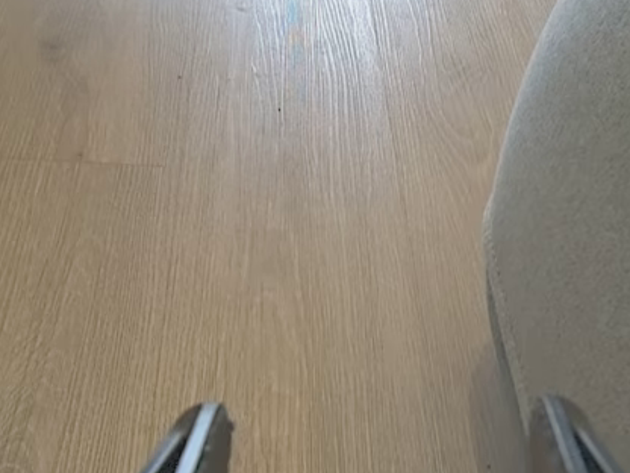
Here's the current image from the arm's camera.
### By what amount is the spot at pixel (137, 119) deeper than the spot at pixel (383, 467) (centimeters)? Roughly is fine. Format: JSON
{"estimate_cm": 21}

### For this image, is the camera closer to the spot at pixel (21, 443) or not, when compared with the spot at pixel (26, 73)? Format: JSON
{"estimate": true}

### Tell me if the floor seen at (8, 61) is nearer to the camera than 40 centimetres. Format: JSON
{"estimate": false}

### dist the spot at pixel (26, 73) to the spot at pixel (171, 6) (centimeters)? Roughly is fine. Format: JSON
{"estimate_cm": 17}

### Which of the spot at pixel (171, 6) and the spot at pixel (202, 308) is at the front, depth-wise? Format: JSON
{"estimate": "spot at pixel (202, 308)"}

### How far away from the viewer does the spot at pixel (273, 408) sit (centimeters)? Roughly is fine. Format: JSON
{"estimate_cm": 46}

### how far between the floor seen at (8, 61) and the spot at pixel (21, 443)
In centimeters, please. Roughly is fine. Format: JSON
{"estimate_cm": 39}

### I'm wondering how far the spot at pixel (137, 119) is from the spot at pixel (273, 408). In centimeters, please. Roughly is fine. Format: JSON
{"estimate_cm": 30}

